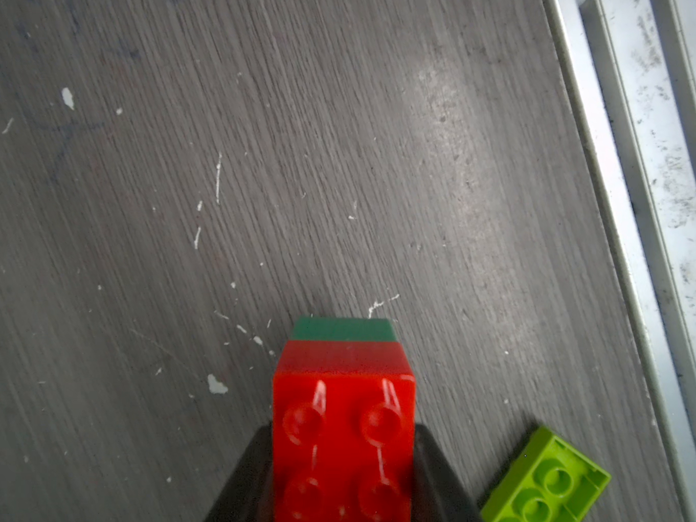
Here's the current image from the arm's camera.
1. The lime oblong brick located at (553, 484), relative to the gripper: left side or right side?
right
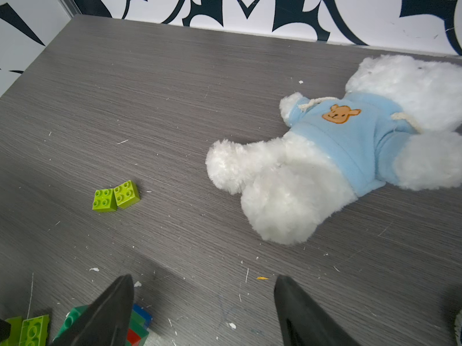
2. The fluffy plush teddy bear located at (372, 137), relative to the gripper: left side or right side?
right
